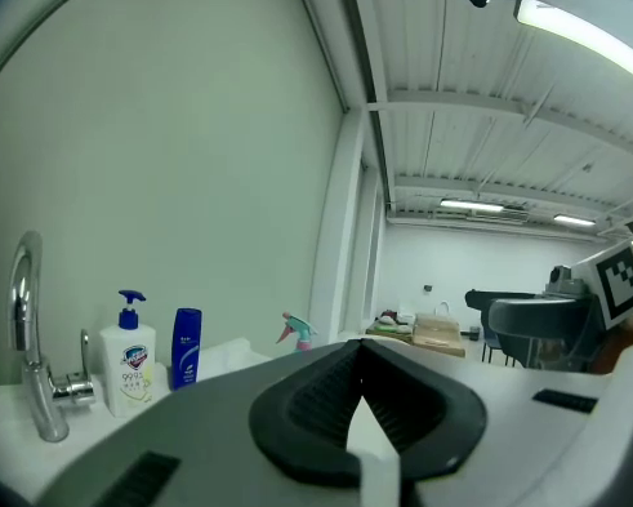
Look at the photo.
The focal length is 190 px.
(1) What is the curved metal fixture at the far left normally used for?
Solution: Running water into a sink.
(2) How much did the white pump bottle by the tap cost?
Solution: I can't tell the price of the pump bottle from the photo.
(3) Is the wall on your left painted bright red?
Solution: No, it's a pale grey-green.
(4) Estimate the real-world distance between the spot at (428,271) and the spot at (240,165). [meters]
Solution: Measured point to point, the spot at (428,271) and the spot at (240,165) are 4.09 m apart.
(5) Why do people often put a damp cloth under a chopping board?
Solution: It stops the board from sliding around while they cut.
